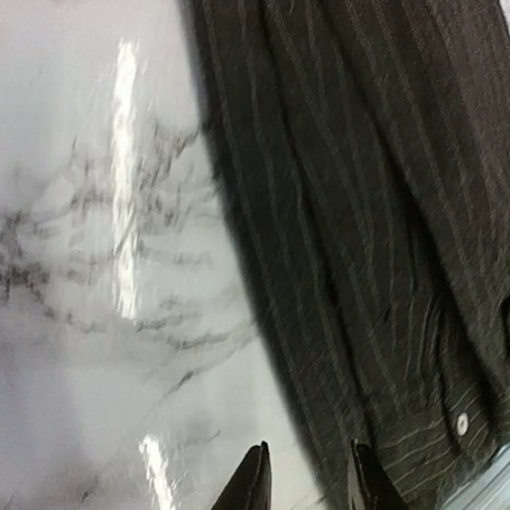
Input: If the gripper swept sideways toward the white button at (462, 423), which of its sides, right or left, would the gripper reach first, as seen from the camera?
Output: left
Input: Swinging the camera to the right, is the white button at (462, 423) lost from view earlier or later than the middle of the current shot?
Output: later
